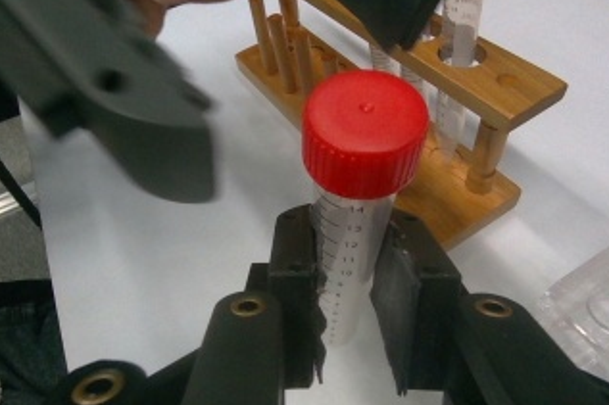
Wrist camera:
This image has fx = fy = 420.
Give the 3D distance separating the red cap seen at x=365, y=119 and the wooden tube rack seen at x=460, y=196. Answer in centimetres.
Answer:
20.0 cm.
Estimate the red cap seen at x=365, y=119's real width, not how big it looks in the image. Answer in centimetres.
Answer:
1.6 cm.
Which one's nearer, the wooden tube rack seen at x=460, y=196 or the red cap seen at x=365, y=119?
Answer:
The red cap.
